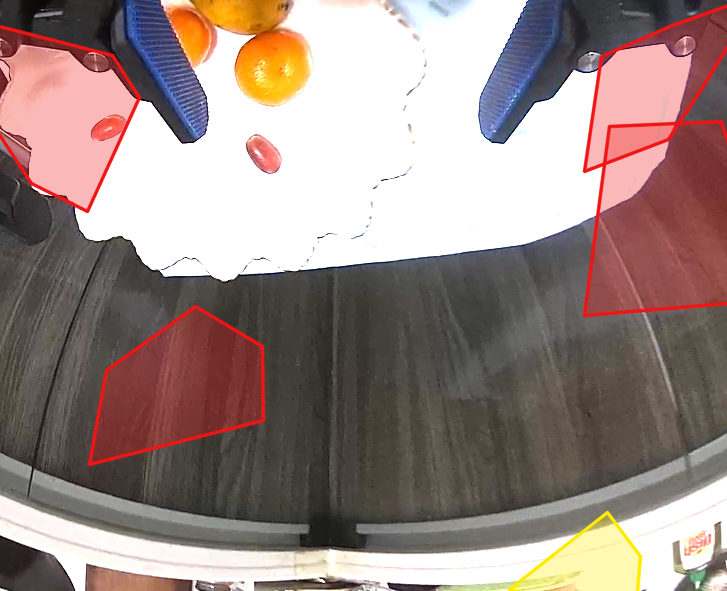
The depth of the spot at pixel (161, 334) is 39.9 centimeters.
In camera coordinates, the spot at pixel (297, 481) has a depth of 46.3 centimeters.
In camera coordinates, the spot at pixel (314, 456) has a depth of 50.4 centimeters.
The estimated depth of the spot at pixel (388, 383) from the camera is 51.9 centimeters.
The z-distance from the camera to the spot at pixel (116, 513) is 27.1 centimeters.
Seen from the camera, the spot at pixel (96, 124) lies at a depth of 21.6 centimeters.
